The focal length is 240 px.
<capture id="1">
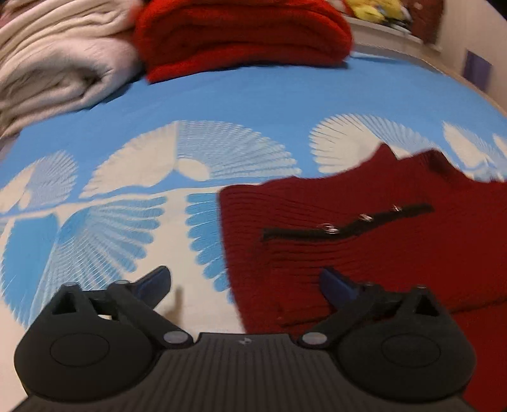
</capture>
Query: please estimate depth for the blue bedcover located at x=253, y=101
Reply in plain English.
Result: 0.381 m or so.
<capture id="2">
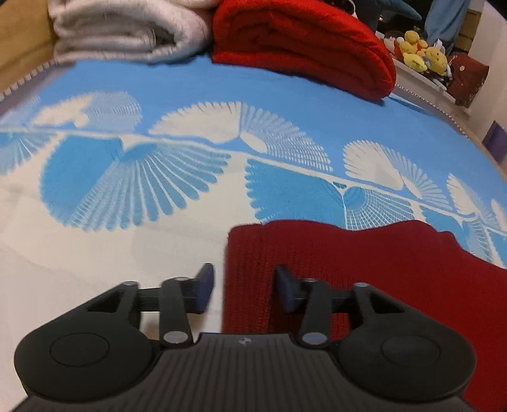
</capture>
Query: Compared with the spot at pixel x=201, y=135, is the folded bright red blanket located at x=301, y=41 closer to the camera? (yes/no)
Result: No
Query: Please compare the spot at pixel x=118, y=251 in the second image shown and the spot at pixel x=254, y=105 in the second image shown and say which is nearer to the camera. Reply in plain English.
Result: Closer: the spot at pixel x=118, y=251 in the second image shown
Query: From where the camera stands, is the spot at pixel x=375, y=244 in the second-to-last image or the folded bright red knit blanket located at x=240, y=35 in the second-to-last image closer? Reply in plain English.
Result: The spot at pixel x=375, y=244 in the second-to-last image, I think.
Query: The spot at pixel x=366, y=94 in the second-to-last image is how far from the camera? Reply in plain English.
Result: 0.420 m or so.
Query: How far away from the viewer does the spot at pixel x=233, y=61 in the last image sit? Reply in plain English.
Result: Approximately 0.547 m.
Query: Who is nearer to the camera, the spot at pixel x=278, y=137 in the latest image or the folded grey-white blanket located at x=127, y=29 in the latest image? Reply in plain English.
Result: Looks like the spot at pixel x=278, y=137 in the latest image.
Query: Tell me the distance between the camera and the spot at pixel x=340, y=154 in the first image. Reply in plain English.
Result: 0.282 m or so.
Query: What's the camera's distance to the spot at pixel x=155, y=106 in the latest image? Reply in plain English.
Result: Approximately 0.358 m.
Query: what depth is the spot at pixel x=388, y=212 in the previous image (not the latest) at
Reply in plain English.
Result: It's about 0.188 m away.
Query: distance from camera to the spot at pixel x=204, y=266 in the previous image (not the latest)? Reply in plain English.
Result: Approximately 0.189 m.
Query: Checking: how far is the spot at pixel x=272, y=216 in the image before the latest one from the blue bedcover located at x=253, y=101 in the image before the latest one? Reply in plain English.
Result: It's about 0.281 m.
